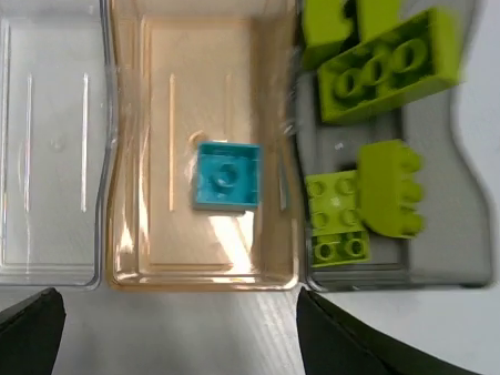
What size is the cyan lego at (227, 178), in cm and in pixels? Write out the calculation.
Real size ~ 3.4 cm
Edges: (226, 210), (229, 143)
Apparent size = sqrt((229 - 226)**2 + (210 - 143)**2) = 67 px
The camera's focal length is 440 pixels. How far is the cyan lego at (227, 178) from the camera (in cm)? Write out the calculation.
Depth = focal length * real size / apparent size = 440 * 3.4 / 67 = 22.3 cm
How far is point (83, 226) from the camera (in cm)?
24.5
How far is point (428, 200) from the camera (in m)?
0.216
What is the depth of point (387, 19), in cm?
21.5
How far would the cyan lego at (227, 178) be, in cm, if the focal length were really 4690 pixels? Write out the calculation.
Depth = focal length * real size / apparent size = 4690 * 3.4 / 67 = 238.0 cm
